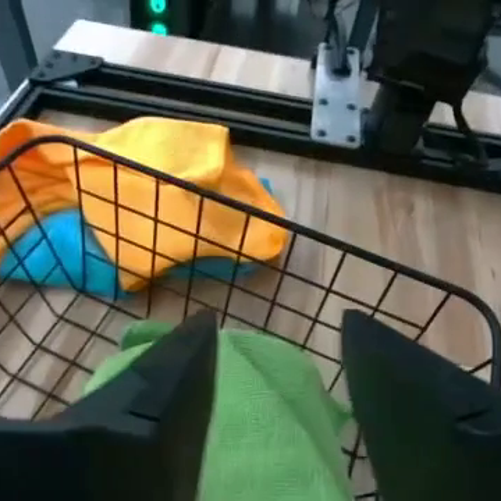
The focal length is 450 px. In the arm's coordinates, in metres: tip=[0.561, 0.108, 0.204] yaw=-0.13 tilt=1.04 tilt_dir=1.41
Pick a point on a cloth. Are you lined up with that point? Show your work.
Cloth: pixel (183, 148)
Going straight down, the gripper lands at: (259, 435)
Gap right in the picture ≈ -0.058 m
Gap up in the picture ≈ 0.285 m
Picture right, in the arm's axes = (cos(yaw), sin(yaw)) = (cos(-0.13), sin(-0.13)) = (0.992, -0.130)
Picture up, in the arm's axes = (-sin(yaw), cos(yaw)) = (0.130, 0.992)
Move = gap right × picture right + gap up × picture up = -0.058 × (0.992, -0.130) + 0.285 × (0.130, 0.992) = (-0.020, 0.290) m
New position = tip + move = (0.561, 0.108) + (-0.020, 0.290) = (0.541, 0.398) m
Distance to move = √((-0.020)² + 0.290²) = 0.291 m
Lined up (within 0.02 m)? 0.291 ≥ 0.02, so no
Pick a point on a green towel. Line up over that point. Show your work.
Green towel: pixel (273, 457)
Going straight down, the gripper lands at: (259, 435)
Gap right in the picture ≈ 0.006 m
Gap up in the picture ≈ -0.005 m
Picture right, in the arm's axes = (cos(yaw), sin(yaw)) = (cos(-0.13), sin(-0.13)) = (0.992, -0.130)
Picture up, in the arm's axes = (-sin(yaw), cos(yaw)) = (0.130, 0.992)
Move = gap right × picture right + gap up × picture up = 0.006 × (0.992, -0.130) + (-0.005) × (0.130, 0.992) = (0.005, -0.006) m
New position = tip + move = (0.561, 0.108) + (0.005, -0.006) = (0.566, 0.102) m
Distance to move = √(0.005² + (-0.006)²) = 0.008 m
Already lined up (within 0.02 m)? 0.008 < 0.02, so yes
